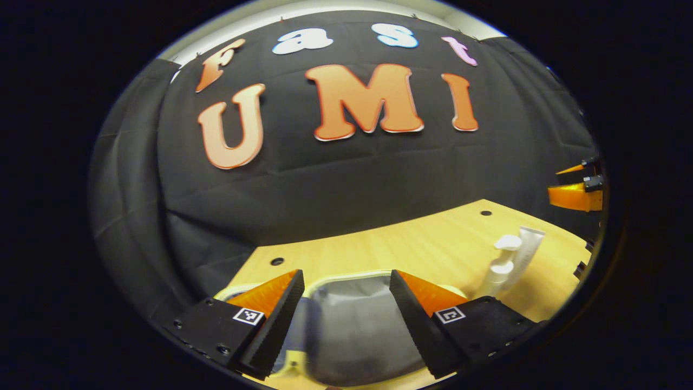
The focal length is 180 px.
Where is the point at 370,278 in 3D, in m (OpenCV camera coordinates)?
(0.055, 0.199, 0.342)

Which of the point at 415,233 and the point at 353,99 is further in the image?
the point at 415,233

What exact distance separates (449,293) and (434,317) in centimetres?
3.6

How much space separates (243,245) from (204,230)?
22.2 cm

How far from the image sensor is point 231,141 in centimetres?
51.2

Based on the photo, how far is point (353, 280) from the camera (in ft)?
1.129

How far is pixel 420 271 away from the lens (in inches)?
15.74

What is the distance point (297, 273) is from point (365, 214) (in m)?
0.541

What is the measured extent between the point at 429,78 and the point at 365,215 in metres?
0.714

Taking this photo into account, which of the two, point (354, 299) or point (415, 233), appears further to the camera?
point (415, 233)

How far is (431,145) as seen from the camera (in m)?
0.583

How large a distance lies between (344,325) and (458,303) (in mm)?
305

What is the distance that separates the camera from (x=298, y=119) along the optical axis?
513 millimetres

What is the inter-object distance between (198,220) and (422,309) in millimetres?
890

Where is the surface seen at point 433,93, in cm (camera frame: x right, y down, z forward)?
(35.5, -48.0, 50.6)

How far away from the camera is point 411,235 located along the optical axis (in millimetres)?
596

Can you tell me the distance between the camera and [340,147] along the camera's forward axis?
0.561m

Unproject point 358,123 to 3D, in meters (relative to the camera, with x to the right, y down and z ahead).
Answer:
(0.044, -0.288, 0.529)

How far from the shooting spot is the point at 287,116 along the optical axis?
0.505 meters

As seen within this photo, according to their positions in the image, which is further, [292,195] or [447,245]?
[292,195]

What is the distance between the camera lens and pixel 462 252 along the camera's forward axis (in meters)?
0.408
